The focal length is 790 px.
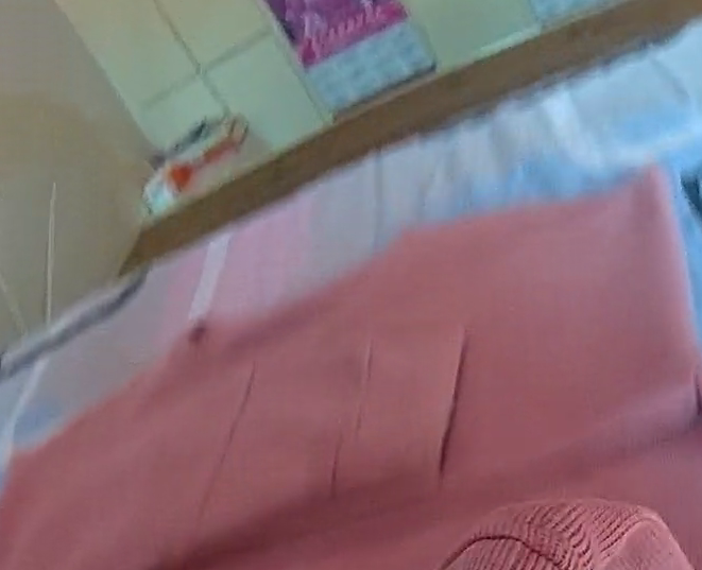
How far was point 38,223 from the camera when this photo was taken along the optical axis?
1.964 metres

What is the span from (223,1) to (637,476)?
2.483 m

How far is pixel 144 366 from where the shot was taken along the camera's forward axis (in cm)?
63.3

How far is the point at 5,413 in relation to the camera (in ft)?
2.448

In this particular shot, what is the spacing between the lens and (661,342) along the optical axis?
33.7cm

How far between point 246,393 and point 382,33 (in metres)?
2.208

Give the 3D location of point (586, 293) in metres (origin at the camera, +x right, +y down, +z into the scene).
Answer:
(0.120, 0.003, 0.393)

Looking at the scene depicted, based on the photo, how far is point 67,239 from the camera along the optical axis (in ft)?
6.735

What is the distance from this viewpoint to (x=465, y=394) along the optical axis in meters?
0.381

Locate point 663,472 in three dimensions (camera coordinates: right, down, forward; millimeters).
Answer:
(120, 71, 283)

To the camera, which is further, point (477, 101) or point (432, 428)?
point (477, 101)

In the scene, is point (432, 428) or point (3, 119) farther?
point (3, 119)

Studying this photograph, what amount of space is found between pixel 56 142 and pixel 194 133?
584 mm

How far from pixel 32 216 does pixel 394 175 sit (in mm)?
1568

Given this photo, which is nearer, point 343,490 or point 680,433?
point 680,433

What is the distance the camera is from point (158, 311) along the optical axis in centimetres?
70.7

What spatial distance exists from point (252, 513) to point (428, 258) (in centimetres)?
19.8

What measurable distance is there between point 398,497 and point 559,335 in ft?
0.369

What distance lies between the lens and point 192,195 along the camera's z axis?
2423mm

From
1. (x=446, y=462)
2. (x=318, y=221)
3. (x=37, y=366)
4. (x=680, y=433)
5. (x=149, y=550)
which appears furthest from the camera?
(x=37, y=366)

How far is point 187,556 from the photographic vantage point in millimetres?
398

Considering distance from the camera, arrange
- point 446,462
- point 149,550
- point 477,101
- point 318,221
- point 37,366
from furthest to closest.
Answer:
point 477,101 > point 37,366 > point 318,221 > point 149,550 > point 446,462

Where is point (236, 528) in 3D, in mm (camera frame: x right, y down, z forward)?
(-61, 122, 391)
